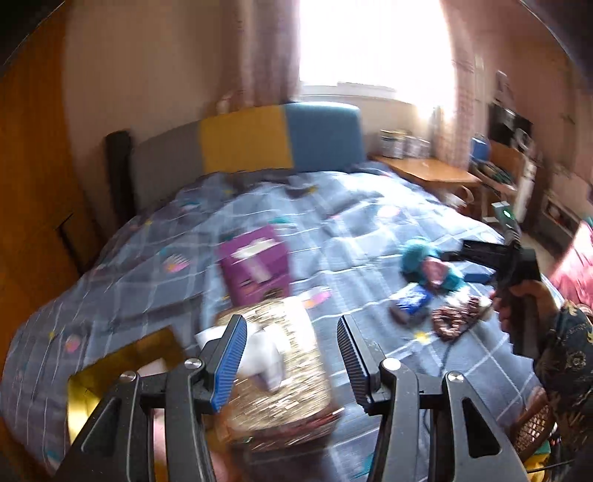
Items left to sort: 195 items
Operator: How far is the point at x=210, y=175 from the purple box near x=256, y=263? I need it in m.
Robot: 0.749
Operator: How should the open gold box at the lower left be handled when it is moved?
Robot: It should be held by its sides and kept upright so that its contents do not spill out.
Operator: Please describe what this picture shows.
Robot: The picture shows a bedroom in which black gripper jaws extend over a bed with a checked blue-grey cover and assorted boxes and small items, while a person at the right holds a black handheld device.
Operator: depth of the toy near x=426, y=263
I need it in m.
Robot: 0.419
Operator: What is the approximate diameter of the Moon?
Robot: The Moon is approximately 3,475 kilometres in diameter.
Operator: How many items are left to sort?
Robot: There are 195 items left to sort.
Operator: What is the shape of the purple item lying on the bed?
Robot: The purple item has a roughly rectangular, box-like shape.
